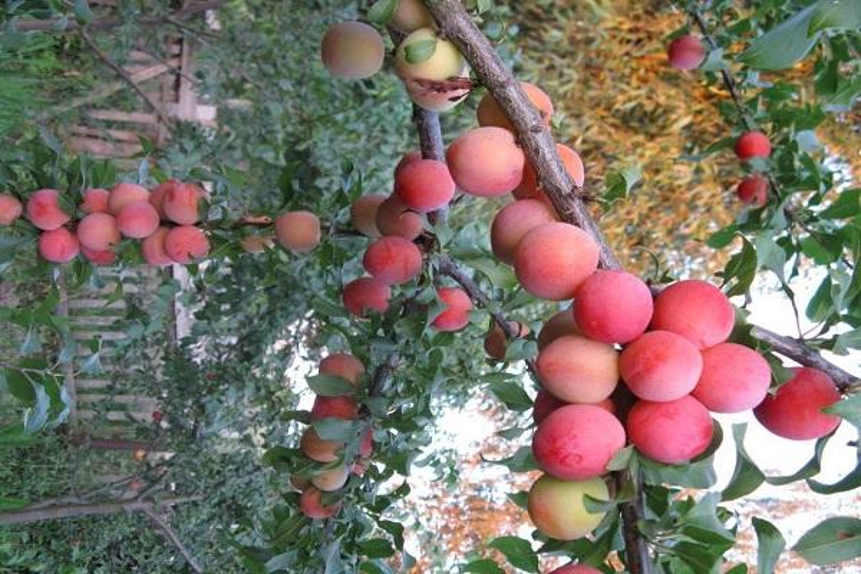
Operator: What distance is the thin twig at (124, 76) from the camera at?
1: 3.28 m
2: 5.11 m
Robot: 1: 3.28 m
